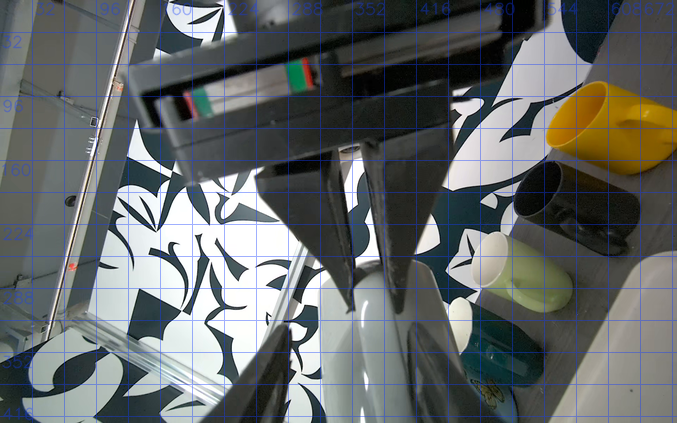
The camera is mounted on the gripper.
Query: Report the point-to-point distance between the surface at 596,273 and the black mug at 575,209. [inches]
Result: 3.6
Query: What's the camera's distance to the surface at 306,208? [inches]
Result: 2.7
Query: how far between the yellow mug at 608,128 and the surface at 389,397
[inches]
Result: 14.4
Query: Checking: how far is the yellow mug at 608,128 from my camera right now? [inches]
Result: 10.5
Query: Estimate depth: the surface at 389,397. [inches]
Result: 3.2
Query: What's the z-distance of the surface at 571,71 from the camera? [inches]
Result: 19.5
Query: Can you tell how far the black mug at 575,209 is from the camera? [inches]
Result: 11.1
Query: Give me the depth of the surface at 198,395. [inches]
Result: 25.1
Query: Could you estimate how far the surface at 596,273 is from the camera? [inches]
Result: 11.8
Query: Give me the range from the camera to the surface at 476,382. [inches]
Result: 13.1
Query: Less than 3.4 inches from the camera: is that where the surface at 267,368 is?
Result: yes
